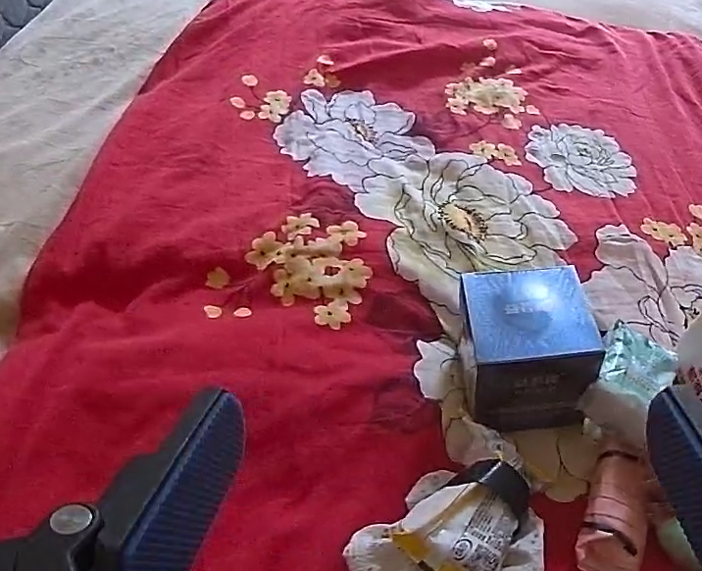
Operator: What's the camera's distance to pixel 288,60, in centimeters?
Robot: Close to 60.6cm.
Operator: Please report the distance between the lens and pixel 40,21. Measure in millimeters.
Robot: Around 699mm.
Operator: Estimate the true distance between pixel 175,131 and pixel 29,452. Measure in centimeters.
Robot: About 31.2cm.
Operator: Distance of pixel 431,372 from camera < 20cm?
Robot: No
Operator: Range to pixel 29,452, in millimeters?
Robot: It's roughly 324mm from the lens.
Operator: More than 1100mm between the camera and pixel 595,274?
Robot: No
